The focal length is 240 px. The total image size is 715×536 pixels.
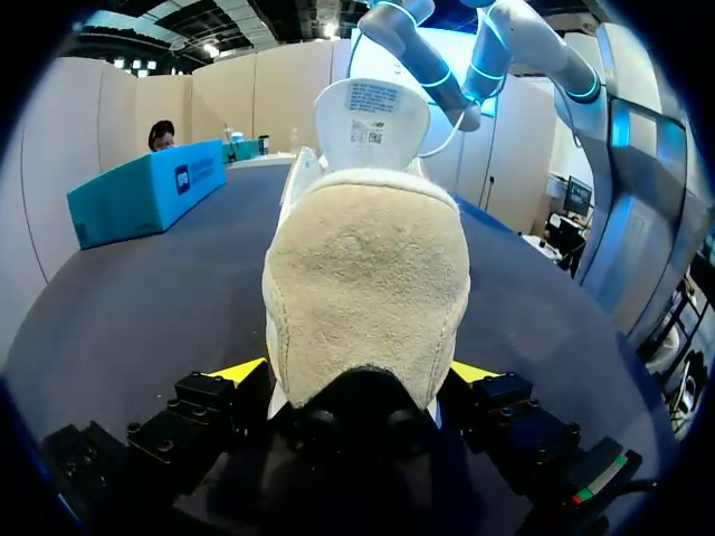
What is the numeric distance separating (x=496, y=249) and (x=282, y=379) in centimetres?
34.3

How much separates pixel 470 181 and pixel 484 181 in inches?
6.20

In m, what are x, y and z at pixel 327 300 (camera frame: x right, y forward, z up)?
(-0.007, 0.061, -0.007)

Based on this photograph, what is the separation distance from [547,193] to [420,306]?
3007mm

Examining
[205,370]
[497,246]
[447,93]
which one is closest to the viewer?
[205,370]

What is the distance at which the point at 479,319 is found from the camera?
0.605 ft

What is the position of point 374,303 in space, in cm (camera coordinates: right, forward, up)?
(0.5, 6.1, -0.8)

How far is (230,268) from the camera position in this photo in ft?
0.749

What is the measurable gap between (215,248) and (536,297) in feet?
1.298

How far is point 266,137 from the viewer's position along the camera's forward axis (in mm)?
1493

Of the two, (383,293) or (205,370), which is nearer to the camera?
(383,293)

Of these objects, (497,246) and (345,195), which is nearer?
(345,195)

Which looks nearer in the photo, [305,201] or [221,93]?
[305,201]

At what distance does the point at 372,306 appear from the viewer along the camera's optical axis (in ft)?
0.199

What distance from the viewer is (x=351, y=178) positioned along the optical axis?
0.198 ft

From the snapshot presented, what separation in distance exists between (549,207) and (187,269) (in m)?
3.064

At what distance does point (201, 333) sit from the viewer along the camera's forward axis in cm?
15.2

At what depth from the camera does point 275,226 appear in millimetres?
323

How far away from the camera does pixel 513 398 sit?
58 millimetres

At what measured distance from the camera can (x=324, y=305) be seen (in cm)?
6.1

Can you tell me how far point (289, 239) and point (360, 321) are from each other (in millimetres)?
29

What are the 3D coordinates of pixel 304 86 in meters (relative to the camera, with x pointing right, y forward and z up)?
(-0.471, 1.647, 1.733)

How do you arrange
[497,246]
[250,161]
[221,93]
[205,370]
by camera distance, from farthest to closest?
[221,93] → [250,161] → [497,246] → [205,370]
